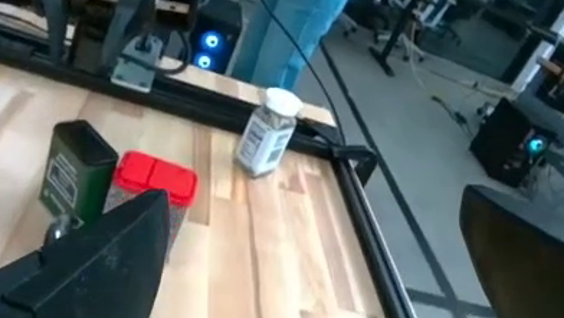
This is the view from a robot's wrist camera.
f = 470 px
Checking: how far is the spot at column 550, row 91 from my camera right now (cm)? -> 341.1 centimetres
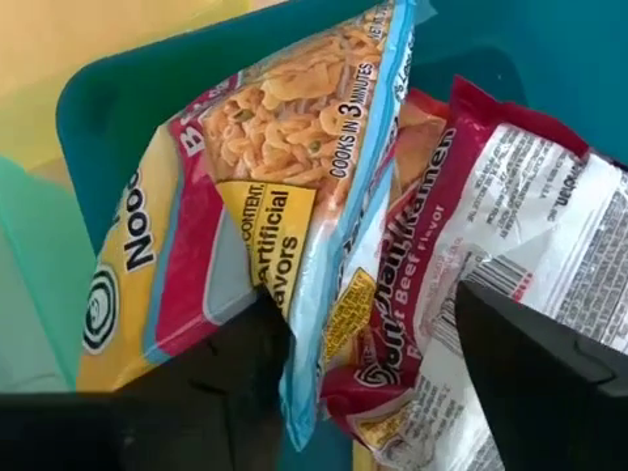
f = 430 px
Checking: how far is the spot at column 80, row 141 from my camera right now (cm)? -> 14.5 centimetres
